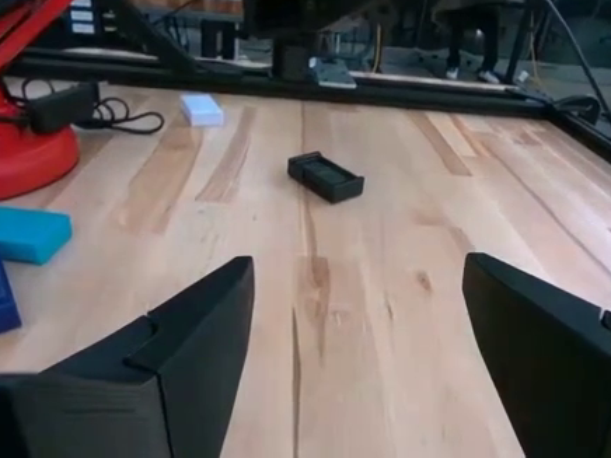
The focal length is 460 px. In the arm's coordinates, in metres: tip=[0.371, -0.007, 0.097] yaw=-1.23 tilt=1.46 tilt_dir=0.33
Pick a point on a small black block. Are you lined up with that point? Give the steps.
Small black block: pixel (328, 177)
Where the gripper would land if it went straight down: below the picture
Gap right in the picture ≈ -0.004 m
Gap up in the picture ≈ 0.261 m
Picture right, in the arm's axes = (cos(yaw), sin(yaw)) = (cos(-1.23), sin(-1.23)) = (0.334, -0.942)
Picture up, in the arm's axes = (-sin(yaw), cos(yaw)) = (0.942, 0.334)
Move = gap right · picture right + gap up · picture up = -0.004 · (0.334, -0.942) + 0.261 · (0.942, 0.334) = (0.245, 0.091) m
Goal = tip + move = (0.371, -0.007) + (0.245, 0.091) = (0.616, 0.084) m
Distance to move = √(0.245² + 0.091²) = 0.261 m
Lined up (within 0.02 m)? 0.261 ≥ 0.02, so no
